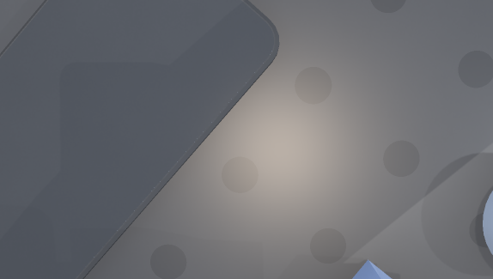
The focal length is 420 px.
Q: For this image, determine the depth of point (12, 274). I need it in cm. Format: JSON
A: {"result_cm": 16.5}
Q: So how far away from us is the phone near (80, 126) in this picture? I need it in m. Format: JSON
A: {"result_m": 0.160}
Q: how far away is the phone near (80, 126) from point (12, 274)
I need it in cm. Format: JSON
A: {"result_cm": 6.1}
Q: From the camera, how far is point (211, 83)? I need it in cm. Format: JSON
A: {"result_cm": 15.6}
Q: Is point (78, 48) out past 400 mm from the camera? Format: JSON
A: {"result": false}
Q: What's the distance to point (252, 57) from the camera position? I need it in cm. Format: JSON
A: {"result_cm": 15.5}
